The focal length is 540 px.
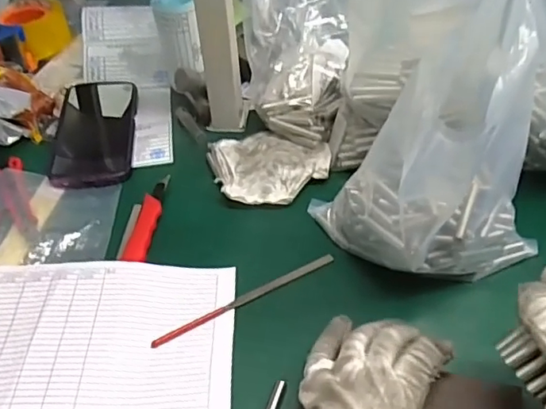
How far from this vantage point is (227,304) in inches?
16.68

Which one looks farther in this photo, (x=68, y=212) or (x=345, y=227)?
(x=68, y=212)

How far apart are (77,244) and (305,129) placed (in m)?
0.24

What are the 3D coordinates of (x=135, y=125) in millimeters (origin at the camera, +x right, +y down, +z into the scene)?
(-154, -88, 611)

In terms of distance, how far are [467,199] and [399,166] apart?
0.177 feet

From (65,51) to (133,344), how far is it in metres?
0.52

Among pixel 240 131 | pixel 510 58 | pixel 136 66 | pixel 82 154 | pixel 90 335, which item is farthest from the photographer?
pixel 82 154

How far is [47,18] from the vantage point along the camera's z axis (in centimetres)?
73.7

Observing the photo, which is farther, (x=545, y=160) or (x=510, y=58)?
(x=545, y=160)

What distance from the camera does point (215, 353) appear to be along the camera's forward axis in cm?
38.8

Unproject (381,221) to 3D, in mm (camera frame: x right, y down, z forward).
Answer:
(80, 13, 400)

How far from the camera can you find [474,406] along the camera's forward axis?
0.33m

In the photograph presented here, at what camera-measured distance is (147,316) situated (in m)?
0.41

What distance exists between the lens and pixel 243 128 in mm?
598

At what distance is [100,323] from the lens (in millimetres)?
405

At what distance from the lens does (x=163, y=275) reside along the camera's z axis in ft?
1.44

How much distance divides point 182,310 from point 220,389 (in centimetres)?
7.7

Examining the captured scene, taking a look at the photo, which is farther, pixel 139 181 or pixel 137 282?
pixel 139 181

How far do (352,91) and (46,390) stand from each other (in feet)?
1.11

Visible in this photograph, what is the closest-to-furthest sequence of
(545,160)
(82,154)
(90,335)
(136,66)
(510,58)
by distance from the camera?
(510,58)
(90,335)
(545,160)
(136,66)
(82,154)

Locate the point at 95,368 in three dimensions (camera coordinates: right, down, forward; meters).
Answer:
(-0.124, 0.115, 0.381)

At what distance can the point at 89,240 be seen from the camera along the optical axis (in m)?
0.48

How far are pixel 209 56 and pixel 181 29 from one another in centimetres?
9.5
